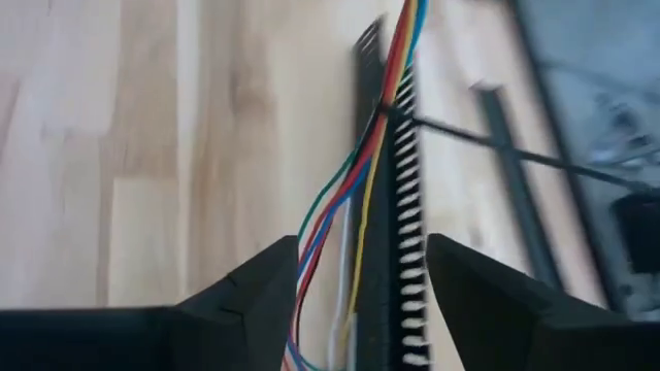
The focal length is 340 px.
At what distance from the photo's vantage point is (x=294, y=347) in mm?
259

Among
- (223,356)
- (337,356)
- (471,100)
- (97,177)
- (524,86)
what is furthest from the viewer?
(524,86)

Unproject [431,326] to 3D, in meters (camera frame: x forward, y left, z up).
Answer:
(0.321, -0.096, -0.134)

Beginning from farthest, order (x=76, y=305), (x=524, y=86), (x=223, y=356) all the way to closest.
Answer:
(x=524, y=86) > (x=76, y=305) > (x=223, y=356)

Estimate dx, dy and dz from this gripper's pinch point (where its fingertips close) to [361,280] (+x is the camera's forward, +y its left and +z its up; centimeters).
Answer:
(18.3, -1.5, -6.3)

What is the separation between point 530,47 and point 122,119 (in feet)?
2.030

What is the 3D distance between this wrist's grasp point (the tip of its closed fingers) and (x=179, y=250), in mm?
184

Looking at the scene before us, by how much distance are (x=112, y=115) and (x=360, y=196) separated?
0.704 feet

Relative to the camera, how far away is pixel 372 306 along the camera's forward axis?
27.4 centimetres

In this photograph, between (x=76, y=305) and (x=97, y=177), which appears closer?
(x=76, y=305)

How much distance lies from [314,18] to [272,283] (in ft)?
1.202

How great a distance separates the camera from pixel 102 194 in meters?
0.233

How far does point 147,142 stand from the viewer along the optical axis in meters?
0.257

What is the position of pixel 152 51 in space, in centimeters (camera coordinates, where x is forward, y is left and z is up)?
(27.9, 15.2, 11.6)

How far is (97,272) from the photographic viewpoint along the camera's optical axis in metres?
0.218

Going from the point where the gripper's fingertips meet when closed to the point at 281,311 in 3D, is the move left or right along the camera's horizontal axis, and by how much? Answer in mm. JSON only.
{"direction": "left", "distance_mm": 23}

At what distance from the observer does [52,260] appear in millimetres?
210

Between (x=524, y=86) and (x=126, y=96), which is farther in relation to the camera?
(x=524, y=86)

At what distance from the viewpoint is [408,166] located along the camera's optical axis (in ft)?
0.931

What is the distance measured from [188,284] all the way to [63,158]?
123mm

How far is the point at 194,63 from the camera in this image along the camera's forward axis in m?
0.293

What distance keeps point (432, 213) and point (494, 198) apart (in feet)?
0.367

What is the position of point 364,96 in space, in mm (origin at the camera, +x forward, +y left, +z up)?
(364, -35, 100)

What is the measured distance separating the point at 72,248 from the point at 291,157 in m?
0.175

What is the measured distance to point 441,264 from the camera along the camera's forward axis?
93 millimetres

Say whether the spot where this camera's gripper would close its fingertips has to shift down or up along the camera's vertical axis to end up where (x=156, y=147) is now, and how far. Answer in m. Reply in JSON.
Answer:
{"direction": "up", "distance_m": 0.050}

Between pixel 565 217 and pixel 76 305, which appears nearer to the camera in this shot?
pixel 76 305
